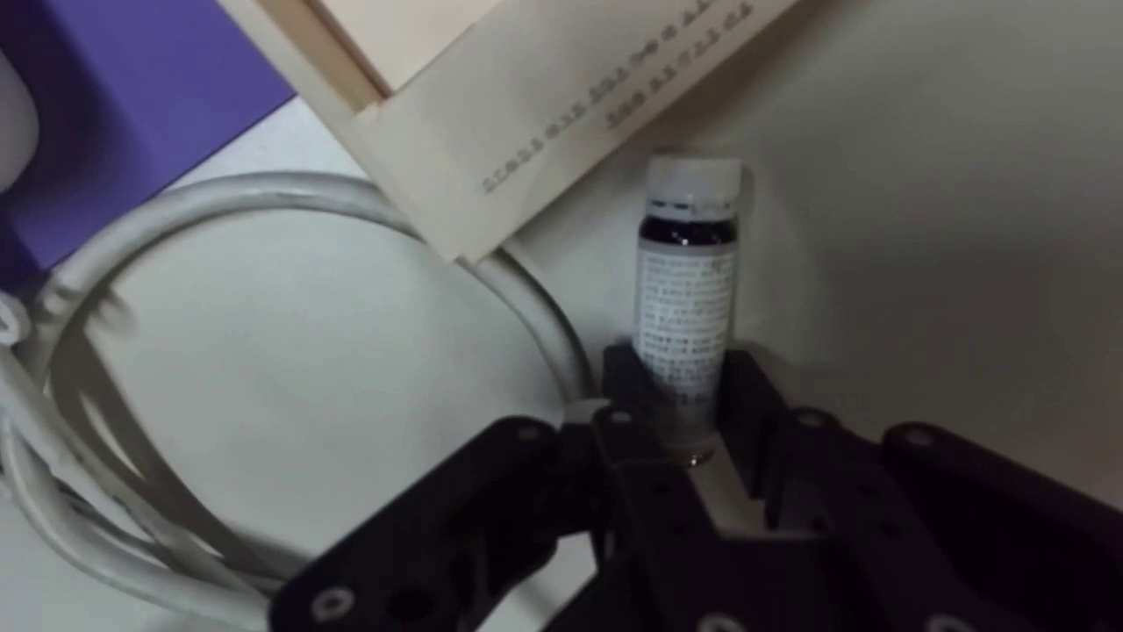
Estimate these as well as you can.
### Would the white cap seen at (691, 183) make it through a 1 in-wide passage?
Yes.

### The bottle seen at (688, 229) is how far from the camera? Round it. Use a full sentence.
The distance between the lens and the bottle seen at (688, 229) is 6 in.

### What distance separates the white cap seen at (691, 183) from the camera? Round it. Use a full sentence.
In camera coordinates, the white cap seen at (691, 183) has a depth of 6 in.

